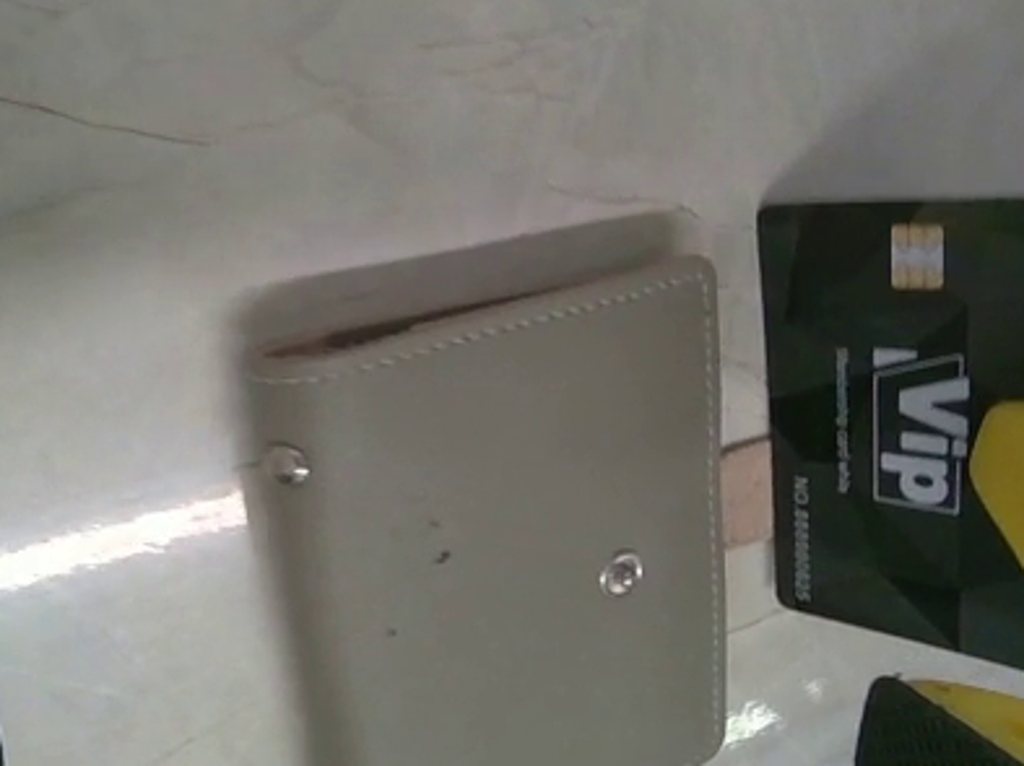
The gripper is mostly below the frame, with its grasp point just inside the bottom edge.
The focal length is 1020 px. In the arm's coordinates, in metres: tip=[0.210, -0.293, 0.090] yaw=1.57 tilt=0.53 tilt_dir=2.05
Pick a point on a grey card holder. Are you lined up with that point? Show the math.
Grey card holder: pixel (489, 473)
Going straight down, the gripper lands at: (203, 486)
Gap right in the picture ≈ 0.043 m
Gap up in the picture ≈ 0.000 m
Picture right, in the arm's axes = (cos(yaw), sin(yaw)) = (cos(1.57), sin(1.57)) = (0.001, 1.000)
Picture up, in the arm's axes = (-sin(yaw), cos(yaw)) = (-1.000, 0.001)
Move = gap right × picture right + gap up × picture up = 0.043 × (0.001, 1.000) + 0.000 × (-1.000, 0.001) = (0.000, 0.043) m
Target = tip + move = (0.210, -0.293) + (0.000, 0.043) = (0.210, -0.250) m
Length of the move = √(0.000² + 0.043²) = 0.043 m
Lined up (within 0.02 m)? 0.043 ≥ 0.02, so no
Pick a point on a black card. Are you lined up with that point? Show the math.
Black card: pixel (910, 312)
Going straight down, the gripper lands at: (203, 486)
Gap right in the picture ≈ 0.119 m
Gap up in the picture ≈ 0.021 m
Picture right, in the arm's axes = (cos(yaw), sin(yaw)) = (cos(1.57), sin(1.57)) = (0.001, 1.000)
Picture up, in the arm's axes = (-sin(yaw), cos(yaw)) = (-1.000, 0.001)
Move = gap right × picture right + gap up × picture up = 0.119 × (0.001, 1.000) + 0.021 × (-1.000, 0.001) = (-0.021, 0.119) m
Target = tip + move = (0.210, -0.293) + (-0.021, 0.119) = (0.189, -0.174) m
Length of the move = √((-0.021)² + 0.119²) = 0.121 m
Lined up (within 0.02 m)? 0.121 ≥ 0.02, so no
